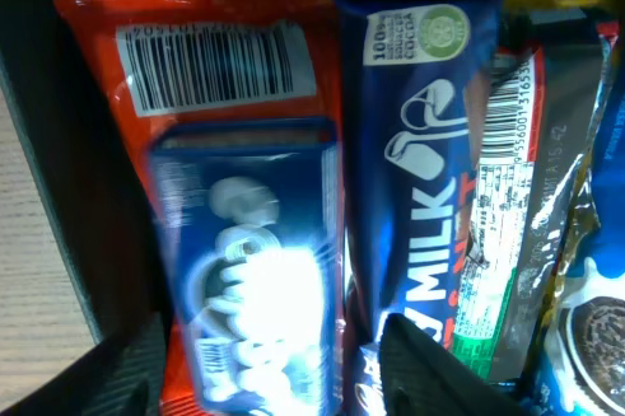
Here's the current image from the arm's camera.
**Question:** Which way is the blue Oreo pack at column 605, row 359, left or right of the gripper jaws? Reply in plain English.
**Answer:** To grasp the blue Oreo pack at column 605, row 359, the jaws have to slide right.

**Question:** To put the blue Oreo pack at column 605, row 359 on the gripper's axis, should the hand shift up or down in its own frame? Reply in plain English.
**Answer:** For pointing at the blue Oreo pack at column 605, row 359, the required vertical shift in the gripper's frame is down.

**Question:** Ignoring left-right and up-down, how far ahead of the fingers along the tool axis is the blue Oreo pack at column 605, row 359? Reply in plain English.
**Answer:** The gripper's remaining advance to be level with the blue Oreo pack at column 605, row 359 is 0.020 m.

